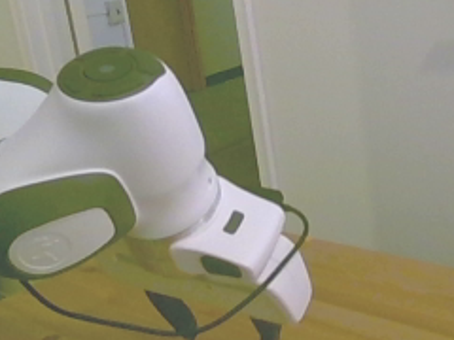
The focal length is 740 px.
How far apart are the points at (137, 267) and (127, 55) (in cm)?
22.4
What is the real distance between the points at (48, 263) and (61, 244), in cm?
1.8
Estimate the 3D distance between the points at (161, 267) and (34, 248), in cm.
11.6
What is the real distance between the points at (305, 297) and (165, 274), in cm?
12.4
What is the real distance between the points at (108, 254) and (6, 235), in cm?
18.5
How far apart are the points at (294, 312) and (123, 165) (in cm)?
19.4
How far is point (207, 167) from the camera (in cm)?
56.1
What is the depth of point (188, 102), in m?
0.525
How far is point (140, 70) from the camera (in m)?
0.492
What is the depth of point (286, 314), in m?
0.605
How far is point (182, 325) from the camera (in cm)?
71.4
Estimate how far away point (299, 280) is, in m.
0.599
